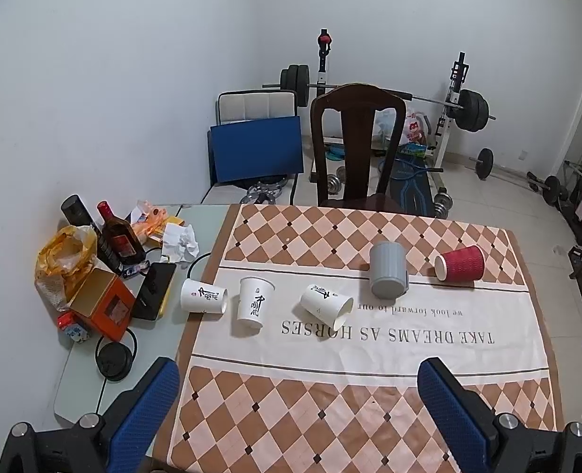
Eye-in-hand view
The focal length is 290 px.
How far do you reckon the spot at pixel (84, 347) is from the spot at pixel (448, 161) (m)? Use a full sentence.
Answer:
The straight-line distance between the spot at pixel (84, 347) and the spot at pixel (448, 161) is 2.89 metres.
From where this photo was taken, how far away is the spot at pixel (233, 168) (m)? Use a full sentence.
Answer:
The spot at pixel (233, 168) has a depth from the camera of 1.38 metres.
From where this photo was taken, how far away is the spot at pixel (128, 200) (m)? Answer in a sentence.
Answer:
The distance between the camera and the spot at pixel (128, 200) comes out to 0.76 metres.
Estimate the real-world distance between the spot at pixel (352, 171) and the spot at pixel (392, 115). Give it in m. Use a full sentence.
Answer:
Taking depth into account, the spot at pixel (352, 171) and the spot at pixel (392, 115) are 1.05 metres apart.
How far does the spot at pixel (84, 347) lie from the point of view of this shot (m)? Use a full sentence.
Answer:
Seen from the camera, the spot at pixel (84, 347) lies at a depth of 0.52 metres.
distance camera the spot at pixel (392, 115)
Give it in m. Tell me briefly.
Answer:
The depth of the spot at pixel (392, 115) is 1.94 metres.
